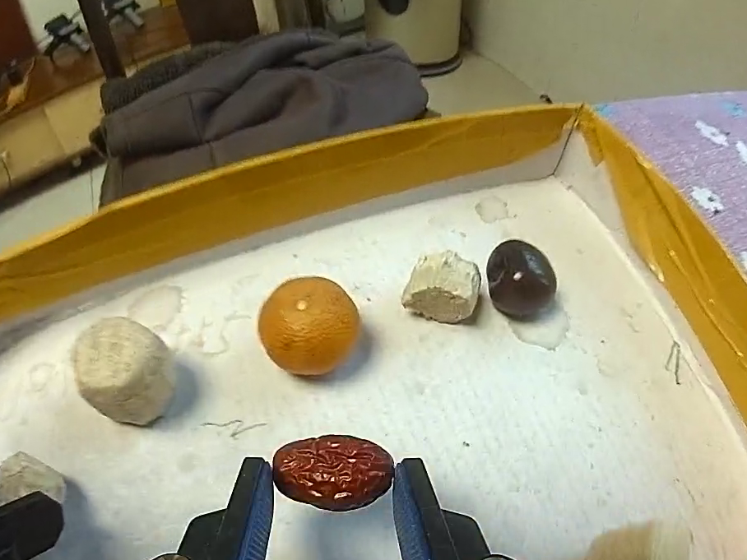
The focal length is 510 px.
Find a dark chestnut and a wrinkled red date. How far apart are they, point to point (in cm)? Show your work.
Dark chestnut: pixel (520, 280), depth ≈ 16.4 cm
Wrinkled red date: pixel (337, 474), depth ≈ 11.8 cm
Gap across the image ≈ 8.3 cm
Depth gap = 16.4 - 11.8 = 4.6 cm
Distance = sqrt(gap across the image^2 + depth gap^2) = sqrt(8.3^2 + 4.6^2) = 9.5 cm
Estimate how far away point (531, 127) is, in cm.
18.4
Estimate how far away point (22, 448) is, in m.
0.162
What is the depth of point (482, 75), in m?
1.631
